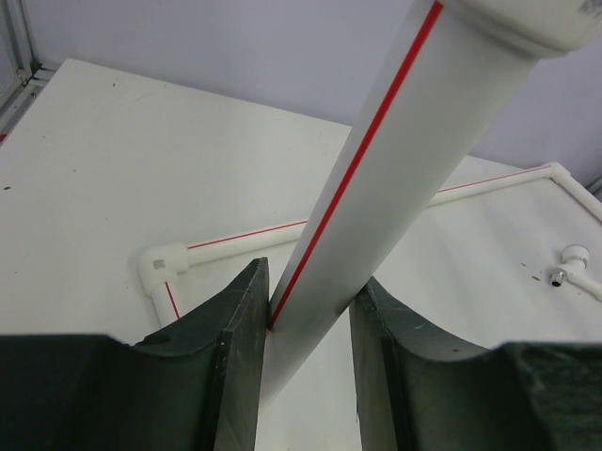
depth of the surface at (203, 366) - 6.0 centimeters
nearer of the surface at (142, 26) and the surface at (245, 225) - the surface at (245, 225)
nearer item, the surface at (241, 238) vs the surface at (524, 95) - the surface at (241, 238)
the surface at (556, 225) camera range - 71.4 centimeters
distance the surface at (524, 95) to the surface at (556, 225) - 26.3 centimeters
